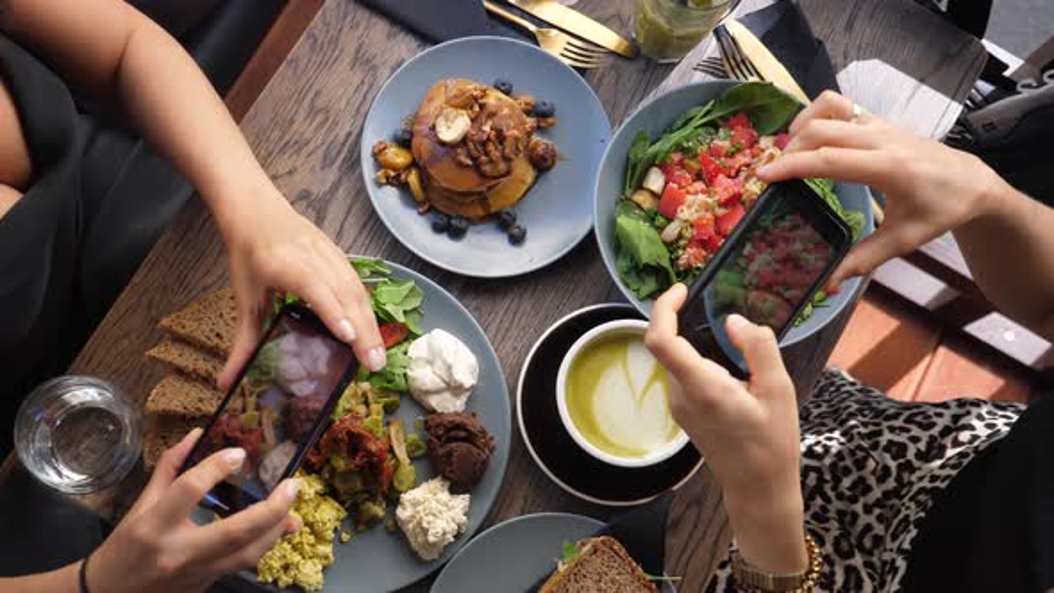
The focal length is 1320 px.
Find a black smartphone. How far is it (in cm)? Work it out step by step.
Position in the image: (276, 408)
Edges: (217, 511), (322, 324)
Apparent span = sqrt((322 - 217)^2 + (511 - 324)^2) = 214 px
Real span ≈ 14.0 cm
Distance from the camera = focal length * real span / apparent span = 1320 * 14.0 / 214 = 86.4 cm
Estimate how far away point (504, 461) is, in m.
0.979
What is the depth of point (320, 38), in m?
1.052
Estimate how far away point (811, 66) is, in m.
1.058
